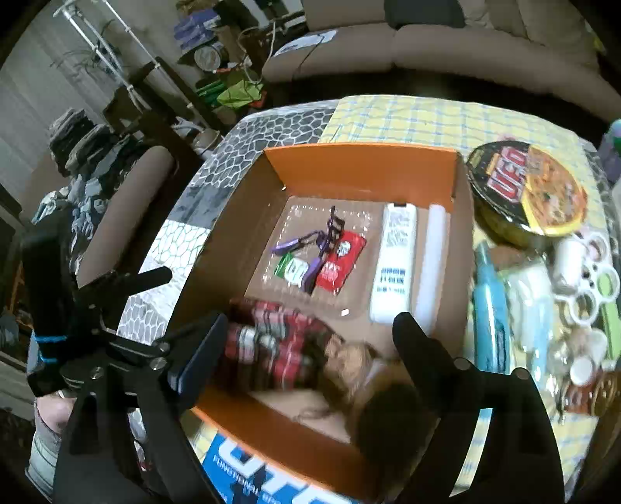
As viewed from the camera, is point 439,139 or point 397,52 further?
point 397,52

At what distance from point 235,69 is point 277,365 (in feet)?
4.769

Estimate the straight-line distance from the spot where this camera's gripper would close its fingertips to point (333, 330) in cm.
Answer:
13.1

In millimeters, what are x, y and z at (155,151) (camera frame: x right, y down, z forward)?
(-666, -430, 816)

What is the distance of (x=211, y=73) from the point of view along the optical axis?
50.86 inches

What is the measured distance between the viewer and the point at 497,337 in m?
0.154

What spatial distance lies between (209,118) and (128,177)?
2.281ft

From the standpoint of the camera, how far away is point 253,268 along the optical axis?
0.318 metres

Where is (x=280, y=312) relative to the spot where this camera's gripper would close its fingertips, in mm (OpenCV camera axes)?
(-30, 25, 104)

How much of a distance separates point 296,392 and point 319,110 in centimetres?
52.3

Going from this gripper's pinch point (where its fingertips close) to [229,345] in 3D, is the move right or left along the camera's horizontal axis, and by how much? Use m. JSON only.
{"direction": "left", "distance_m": 0.080}

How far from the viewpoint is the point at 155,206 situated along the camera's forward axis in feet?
2.781

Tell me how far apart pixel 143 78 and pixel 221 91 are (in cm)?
55.8

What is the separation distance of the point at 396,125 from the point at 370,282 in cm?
28.3

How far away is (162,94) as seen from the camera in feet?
3.678

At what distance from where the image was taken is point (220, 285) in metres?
0.273

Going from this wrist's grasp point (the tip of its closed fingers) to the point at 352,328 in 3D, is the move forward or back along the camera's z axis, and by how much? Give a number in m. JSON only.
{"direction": "forward", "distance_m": 0.111}

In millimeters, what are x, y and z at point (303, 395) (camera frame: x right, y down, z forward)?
(-6, 155, 223)

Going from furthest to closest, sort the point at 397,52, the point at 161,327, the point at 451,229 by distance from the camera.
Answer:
the point at 397,52 > the point at 161,327 > the point at 451,229

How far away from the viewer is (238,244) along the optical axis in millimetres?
288

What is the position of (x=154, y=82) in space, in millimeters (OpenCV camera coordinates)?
(-1006, -1092, 1026)

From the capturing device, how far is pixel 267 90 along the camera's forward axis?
1057 millimetres

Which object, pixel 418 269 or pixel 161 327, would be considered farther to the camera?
pixel 161 327

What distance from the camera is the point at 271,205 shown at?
0.329m

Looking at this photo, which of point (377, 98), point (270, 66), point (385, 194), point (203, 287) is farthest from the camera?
point (270, 66)

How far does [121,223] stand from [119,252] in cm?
11.7

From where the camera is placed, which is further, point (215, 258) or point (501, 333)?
point (215, 258)
